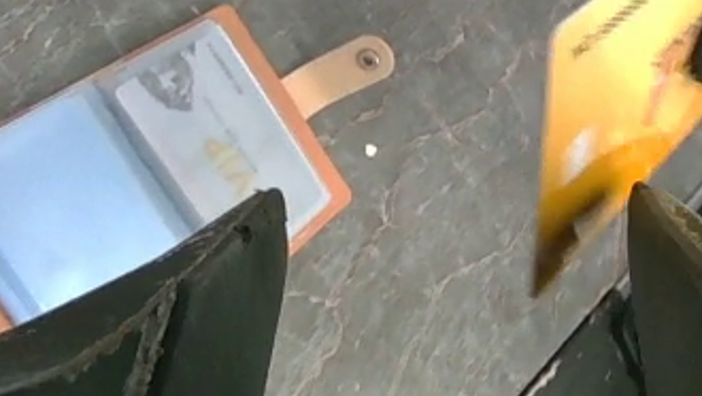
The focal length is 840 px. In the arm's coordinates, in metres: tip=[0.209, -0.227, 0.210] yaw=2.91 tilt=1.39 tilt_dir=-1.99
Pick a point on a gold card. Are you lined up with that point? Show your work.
Gold card: pixel (626, 96)
Spot straight below the gripper: (454, 214)
Error right in the image: about 0.011 m
Error up in the image: about 0.016 m
Image right, in the arm's axes = (cos(yaw), sin(yaw)) = (cos(2.91), sin(2.91)) = (-0.973, 0.230)
Image up, in the arm's axes = (-sin(yaw), cos(yaw)) = (-0.230, -0.973)
Move = error right * image right + error up * image up = 0.011 * (-0.973, 0.230) + 0.016 * (-0.230, -0.973) = (-0.014, -0.013) m
Target = tip + move = (0.209, -0.227) + (-0.014, -0.013) = (0.195, -0.240) m
Distance to move = sqrt((-0.014)^2 + (-0.013)^2) = 0.019 m
Lined up (within 0.02 m)? 0.019 < 0.02, so yes
